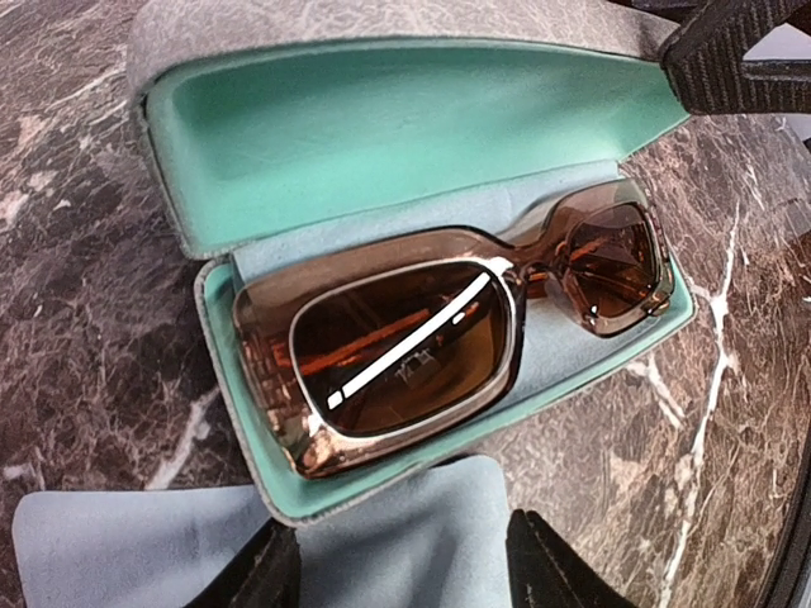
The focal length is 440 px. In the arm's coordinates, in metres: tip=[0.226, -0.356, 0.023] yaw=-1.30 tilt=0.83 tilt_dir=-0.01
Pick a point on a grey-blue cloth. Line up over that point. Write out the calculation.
Grey-blue cloth: at (421, 545)
Spot straight below the gripper: (391, 529)
Gap right in the image ≈ 0.008 m
Gap up in the image ≈ -0.005 m
Image right, in the arm's axes = (cos(yaw), sin(yaw)) = (cos(-1.30), sin(-1.30)) = (0.267, -0.964)
Image up, in the arm's axes = (-sin(yaw), cos(yaw)) = (0.964, 0.267)
Move = gap right × image right + gap up × image up = 0.008 × (0.267, -0.964) + (-0.005) × (0.964, 0.267) = (-0.003, -0.009) m
New position = tip + move = (0.226, -0.356) + (-0.003, -0.009) = (0.223, -0.365) m
Distance to move = √((-0.003)² + (-0.009)²) = 0.009 m
Lined up already (within 0.02 m)? 0.009 < 0.02, so yes
